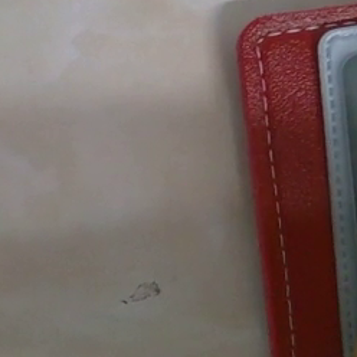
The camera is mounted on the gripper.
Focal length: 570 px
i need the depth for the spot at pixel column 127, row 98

Roughly 10.0cm.

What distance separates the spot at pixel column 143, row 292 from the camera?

Estimated at 10.7cm.

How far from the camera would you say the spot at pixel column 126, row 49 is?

It's roughly 9.9cm from the lens.

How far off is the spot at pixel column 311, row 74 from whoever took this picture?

I'd estimate 9.9cm.

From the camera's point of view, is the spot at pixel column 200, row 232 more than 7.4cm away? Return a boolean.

true

